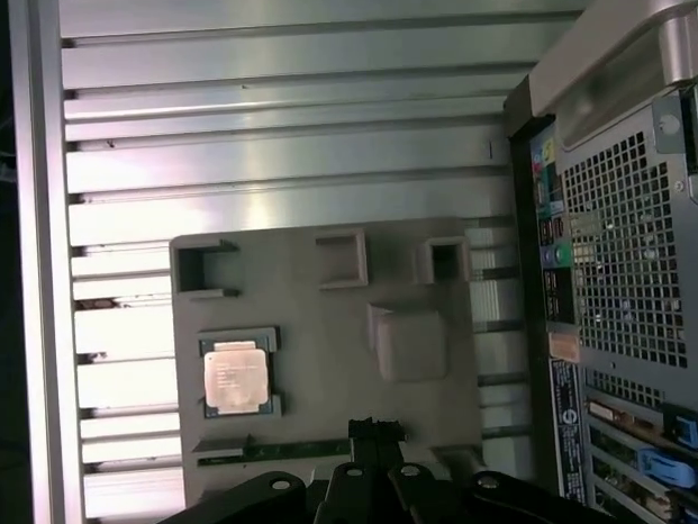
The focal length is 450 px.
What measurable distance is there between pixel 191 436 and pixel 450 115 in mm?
306

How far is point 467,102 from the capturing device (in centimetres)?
34.3

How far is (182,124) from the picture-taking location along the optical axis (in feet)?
1.100

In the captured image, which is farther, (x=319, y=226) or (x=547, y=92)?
(x=319, y=226)

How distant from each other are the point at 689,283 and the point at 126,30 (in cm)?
39.5

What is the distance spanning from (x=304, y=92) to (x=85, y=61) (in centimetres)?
16.7

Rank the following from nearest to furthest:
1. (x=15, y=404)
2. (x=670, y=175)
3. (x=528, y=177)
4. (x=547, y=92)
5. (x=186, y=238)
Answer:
(x=670, y=175) → (x=547, y=92) → (x=186, y=238) → (x=528, y=177) → (x=15, y=404)

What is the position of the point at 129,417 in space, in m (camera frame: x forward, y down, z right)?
(0.323, 0.115, -0.162)

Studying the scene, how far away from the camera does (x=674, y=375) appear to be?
19.8 centimetres

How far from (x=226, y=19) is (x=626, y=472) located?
408 millimetres

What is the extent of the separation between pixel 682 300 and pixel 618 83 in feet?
0.362

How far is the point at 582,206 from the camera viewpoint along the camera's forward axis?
0.267 meters

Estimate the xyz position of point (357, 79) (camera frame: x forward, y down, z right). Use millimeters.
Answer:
(342, -140, 7)

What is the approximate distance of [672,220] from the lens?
0.635 ft

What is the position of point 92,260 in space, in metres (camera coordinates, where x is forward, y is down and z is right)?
(0.328, -0.001, -0.191)

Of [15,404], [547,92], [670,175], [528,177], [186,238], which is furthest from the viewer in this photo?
[15,404]

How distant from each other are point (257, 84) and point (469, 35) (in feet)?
0.551

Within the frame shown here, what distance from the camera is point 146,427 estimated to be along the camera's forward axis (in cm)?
32.2

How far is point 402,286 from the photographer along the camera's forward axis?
0.328 m

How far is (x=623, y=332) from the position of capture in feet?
0.765

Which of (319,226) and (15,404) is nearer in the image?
(319,226)

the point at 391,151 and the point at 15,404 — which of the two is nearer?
the point at 391,151

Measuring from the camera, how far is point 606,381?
253 mm
